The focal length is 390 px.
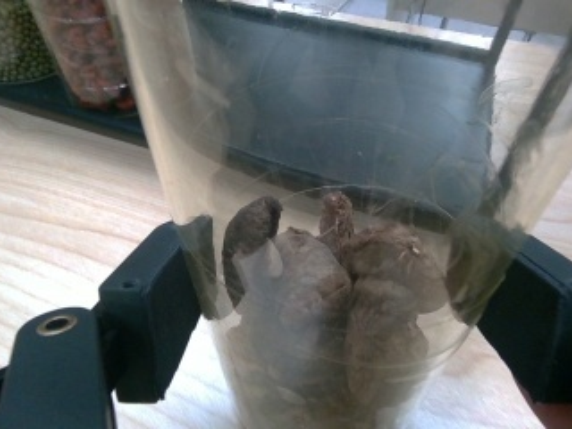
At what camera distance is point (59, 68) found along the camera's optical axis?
21.8cm

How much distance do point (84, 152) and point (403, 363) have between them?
0.701 feet

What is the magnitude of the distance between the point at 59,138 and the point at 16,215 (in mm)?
62

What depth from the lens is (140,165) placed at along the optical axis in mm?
217

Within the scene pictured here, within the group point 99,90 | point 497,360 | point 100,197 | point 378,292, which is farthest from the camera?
point 99,90

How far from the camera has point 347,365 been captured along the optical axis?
0.240 ft

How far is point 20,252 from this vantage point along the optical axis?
0.175 metres

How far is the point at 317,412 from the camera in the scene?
8.1 centimetres

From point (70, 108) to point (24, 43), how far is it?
0.190ft

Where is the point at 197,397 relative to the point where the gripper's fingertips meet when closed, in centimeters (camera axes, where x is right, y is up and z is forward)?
(-4.3, -5.5, 2.0)

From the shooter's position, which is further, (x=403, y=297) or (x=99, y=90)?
(x=99, y=90)

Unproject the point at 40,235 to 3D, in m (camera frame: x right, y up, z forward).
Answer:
(-0.113, -0.009, 0.182)

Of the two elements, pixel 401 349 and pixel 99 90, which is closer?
pixel 401 349

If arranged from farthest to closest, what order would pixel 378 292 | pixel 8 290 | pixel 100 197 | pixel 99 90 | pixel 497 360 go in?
pixel 99 90 > pixel 100 197 > pixel 8 290 > pixel 497 360 > pixel 378 292

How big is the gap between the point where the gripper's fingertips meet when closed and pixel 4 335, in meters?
0.129

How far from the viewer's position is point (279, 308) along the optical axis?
7.1 centimetres

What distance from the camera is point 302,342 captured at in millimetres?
73

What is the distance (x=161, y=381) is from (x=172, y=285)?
0.018 meters

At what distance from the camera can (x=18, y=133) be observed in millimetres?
238

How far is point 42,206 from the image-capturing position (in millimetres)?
194

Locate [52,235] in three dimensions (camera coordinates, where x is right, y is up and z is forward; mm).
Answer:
(-107, -9, 182)

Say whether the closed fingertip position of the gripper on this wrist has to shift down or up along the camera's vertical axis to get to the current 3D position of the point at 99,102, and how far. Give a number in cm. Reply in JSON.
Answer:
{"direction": "up", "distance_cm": 7.1}

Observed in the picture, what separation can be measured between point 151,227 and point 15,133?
125 millimetres

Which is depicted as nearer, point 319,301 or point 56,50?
point 319,301

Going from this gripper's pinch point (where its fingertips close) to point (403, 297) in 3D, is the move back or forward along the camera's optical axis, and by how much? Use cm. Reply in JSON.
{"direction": "back", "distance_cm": 4.4}

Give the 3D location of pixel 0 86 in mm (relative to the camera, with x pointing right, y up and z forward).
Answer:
(-181, 81, 252)
